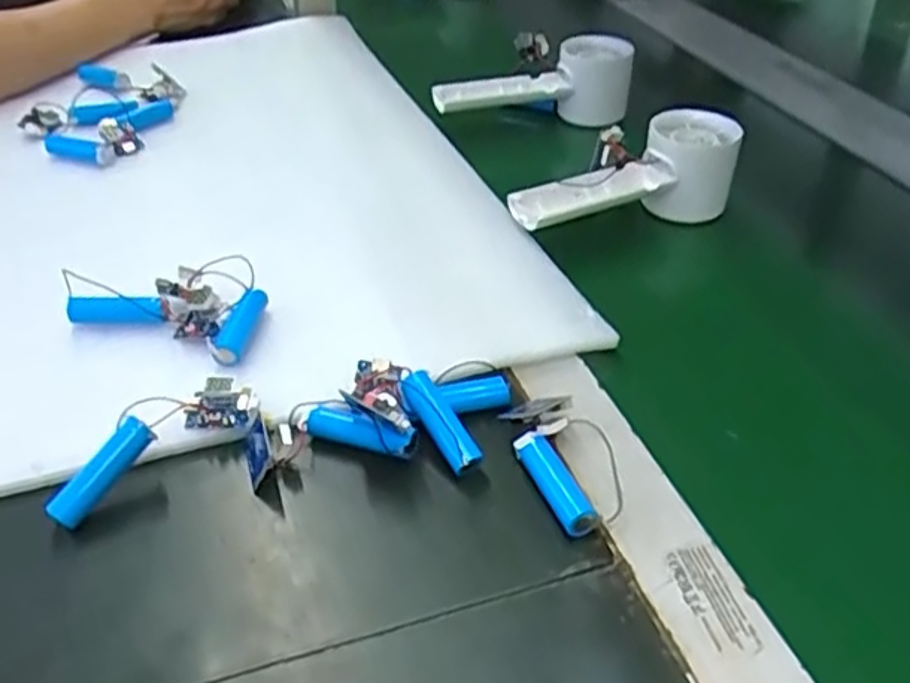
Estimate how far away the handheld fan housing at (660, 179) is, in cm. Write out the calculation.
Endpoints: (506, 196), (730, 187)
Physical span ≈ 14.3 cm
Span in the image = √((730 - 506)² + (196 - 187)²) = 224 px
Focal length ≈ 860 px
Depth = focal length · physical span / span in the image = 860 · 14.3 / 224 = 54.9 cm
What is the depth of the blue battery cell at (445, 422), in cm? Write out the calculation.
Endpoints: (406, 375), (471, 466)
Physical span ≈ 4.9 cm
Span in the image = √((471 - 406)² + (466 - 375)²) = 112 px
Depth = focal length · physical span / span in the image = 860 · 4.9 / 112 = 37.6 cm
